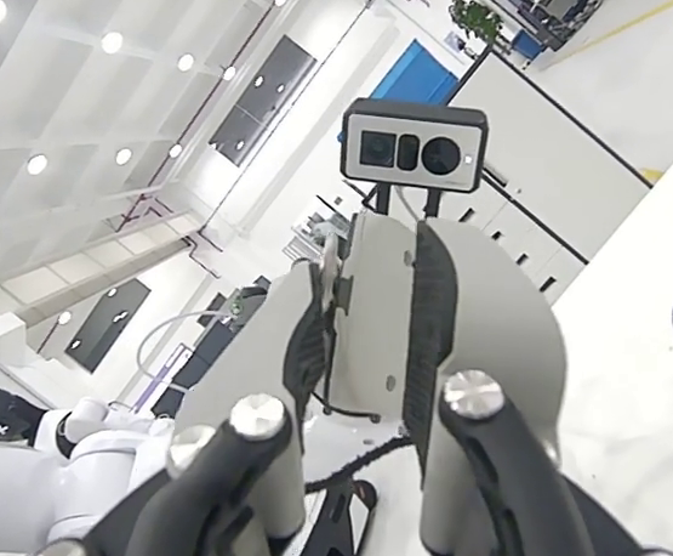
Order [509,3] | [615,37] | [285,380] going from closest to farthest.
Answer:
[285,380], [615,37], [509,3]

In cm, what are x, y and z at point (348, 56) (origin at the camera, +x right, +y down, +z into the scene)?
(24.3, -269.4, 695.5)

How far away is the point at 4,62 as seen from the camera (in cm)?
466.1

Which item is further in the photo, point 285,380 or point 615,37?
point 615,37

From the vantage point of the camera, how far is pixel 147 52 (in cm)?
612.0

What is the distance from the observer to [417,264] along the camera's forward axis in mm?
133

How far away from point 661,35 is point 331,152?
3.74m

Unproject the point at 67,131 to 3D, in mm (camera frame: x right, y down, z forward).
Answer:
(-2709, -1519, 5926)

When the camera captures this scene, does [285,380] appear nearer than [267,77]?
Yes

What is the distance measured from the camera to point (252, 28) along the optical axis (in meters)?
7.02

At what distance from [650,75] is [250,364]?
14.052 feet

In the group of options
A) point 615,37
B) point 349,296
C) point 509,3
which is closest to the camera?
point 349,296

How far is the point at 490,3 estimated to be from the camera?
6258mm

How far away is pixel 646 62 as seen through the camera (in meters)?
3.82

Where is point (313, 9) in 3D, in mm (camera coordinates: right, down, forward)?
(-193, -3338, 7076)

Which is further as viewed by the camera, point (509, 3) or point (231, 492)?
point (509, 3)

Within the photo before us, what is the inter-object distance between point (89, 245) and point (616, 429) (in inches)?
298.03

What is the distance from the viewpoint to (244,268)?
7.23 meters

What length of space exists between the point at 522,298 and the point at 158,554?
0.247 feet

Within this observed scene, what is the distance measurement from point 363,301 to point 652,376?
0.31 m

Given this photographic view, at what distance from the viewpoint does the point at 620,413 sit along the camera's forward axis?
382 millimetres

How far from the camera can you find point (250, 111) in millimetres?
7121

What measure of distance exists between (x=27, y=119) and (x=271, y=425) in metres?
6.22
